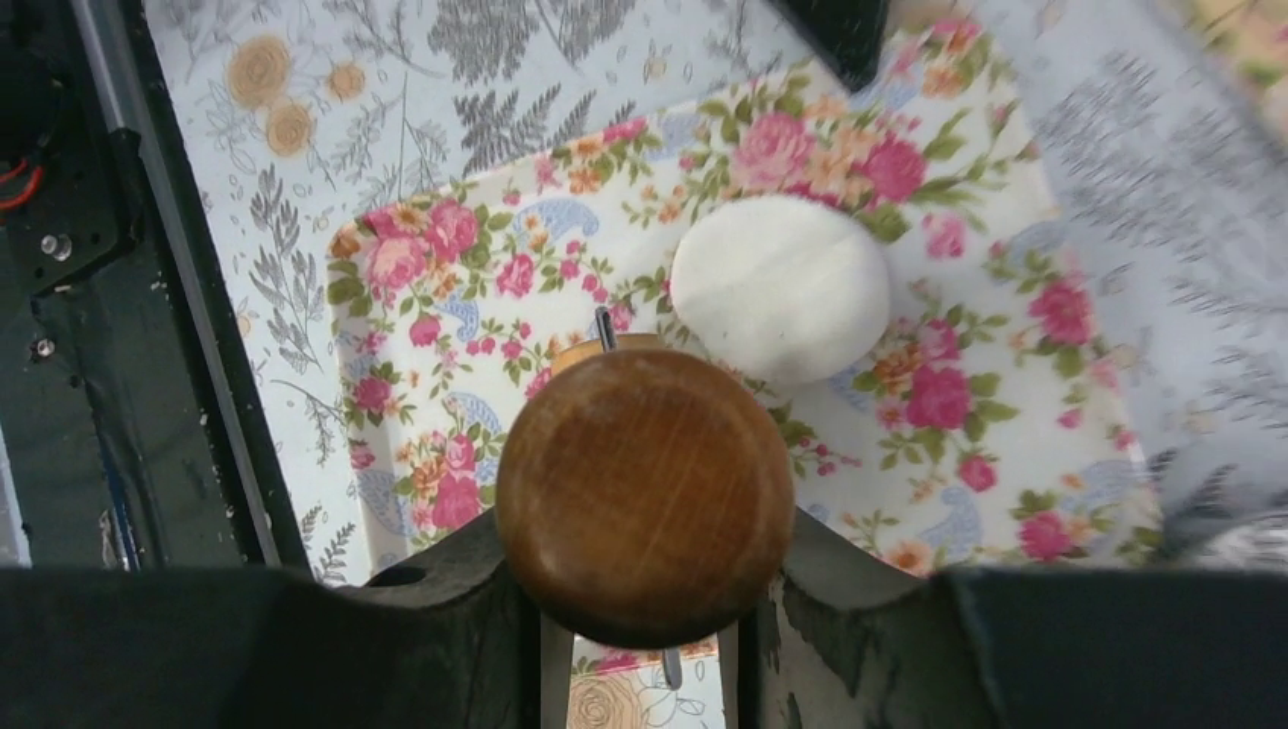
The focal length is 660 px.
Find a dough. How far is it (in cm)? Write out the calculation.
Pixel: (779, 277)
Edge pixels: (670, 290), (889, 290)
Span in pixels = 889 - 670 = 219 px
Physical span ≈ 8.5 cm
Distance from the camera = focal length · physical span / span in pixels = 660 · 8.5 / 219 = 25.6 cm
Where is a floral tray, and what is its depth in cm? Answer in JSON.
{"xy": [963, 447], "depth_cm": 24.3}
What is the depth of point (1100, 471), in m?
0.233
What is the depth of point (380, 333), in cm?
30.6
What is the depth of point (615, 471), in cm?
7.4
